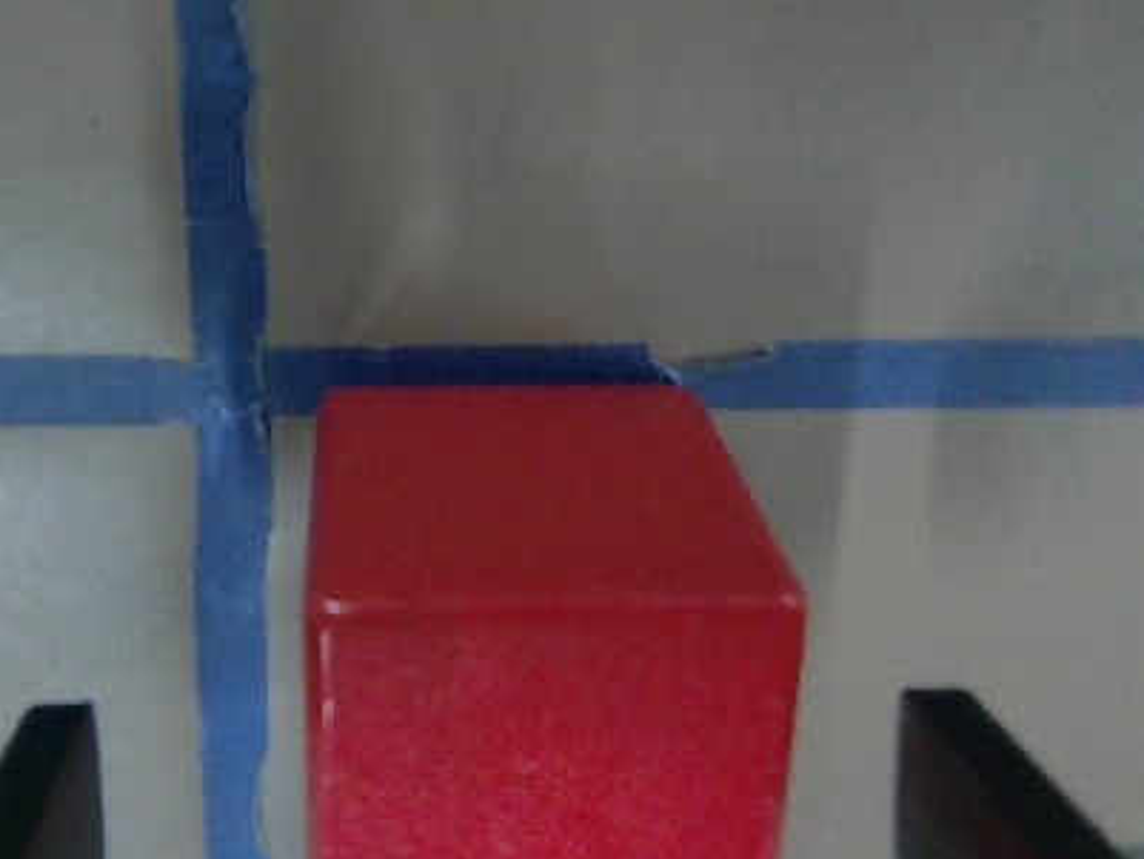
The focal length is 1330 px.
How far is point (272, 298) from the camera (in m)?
0.169
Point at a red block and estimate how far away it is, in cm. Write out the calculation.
Pixel: (560, 606)
Opposite edges: (309, 660), (797, 660)
Span in the image = 797 - 309 = 488 px
Physical span: about 4.7 cm
Distance = focal length * physical span / span in the image = 1330 * 4.7 / 488 = 12.8 cm
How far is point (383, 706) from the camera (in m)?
0.130
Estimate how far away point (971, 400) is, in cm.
17.4
